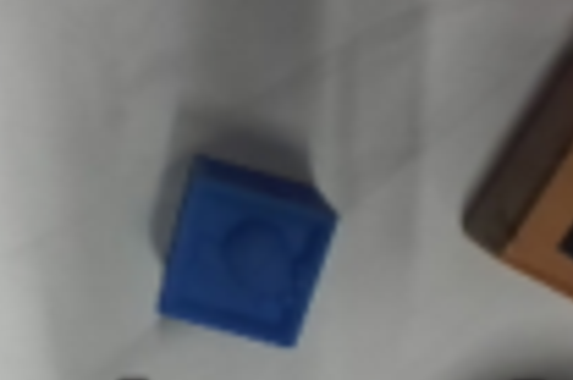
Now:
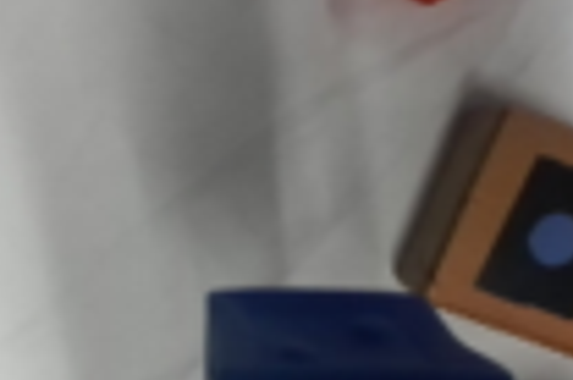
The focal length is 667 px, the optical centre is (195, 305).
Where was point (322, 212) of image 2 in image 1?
[393, 148]
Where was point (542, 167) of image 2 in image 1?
out of view
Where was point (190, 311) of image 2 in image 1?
hidden
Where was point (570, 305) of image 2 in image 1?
out of view
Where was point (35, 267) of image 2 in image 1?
[67, 175]
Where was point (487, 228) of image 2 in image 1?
out of view
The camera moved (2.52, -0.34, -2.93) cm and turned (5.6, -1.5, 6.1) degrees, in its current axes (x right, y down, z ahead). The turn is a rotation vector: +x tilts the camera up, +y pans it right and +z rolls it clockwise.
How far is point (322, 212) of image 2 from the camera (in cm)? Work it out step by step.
Match in image 1: (393, 148)
Lens distortion: small
Corrected for the turn = (393, 148) rotated by (-5.6, 1.5, -6.1) degrees = (394, 194)
Disparity in x = 394 − 322 = 72 px
Pixels from centre = 394 − 195 = 199 px
Depth = (focal length × move right − pixels from centre × move ahead) / disparity = (667 × 2.52 − 199 × (-2.93)) / 72 = (1680.84 − (-583.07)) / 72 = 2263.91 / 72 = 31.4 cm
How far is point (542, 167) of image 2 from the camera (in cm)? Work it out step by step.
Match in image 1: out of view, so can't triangulate
Depth ≈ 27.3 cm
